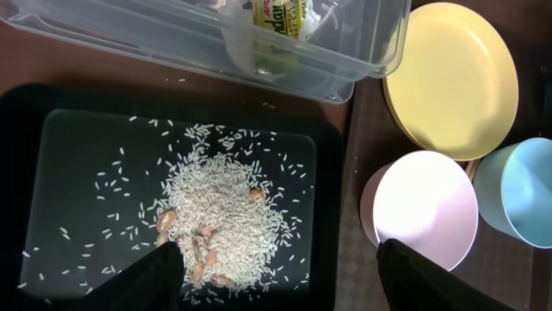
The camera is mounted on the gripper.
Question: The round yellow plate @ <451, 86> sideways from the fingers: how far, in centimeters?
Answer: 21.3 right

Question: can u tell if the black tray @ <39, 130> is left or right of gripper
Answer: left

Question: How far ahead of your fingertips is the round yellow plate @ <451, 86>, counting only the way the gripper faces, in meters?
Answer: 0.273

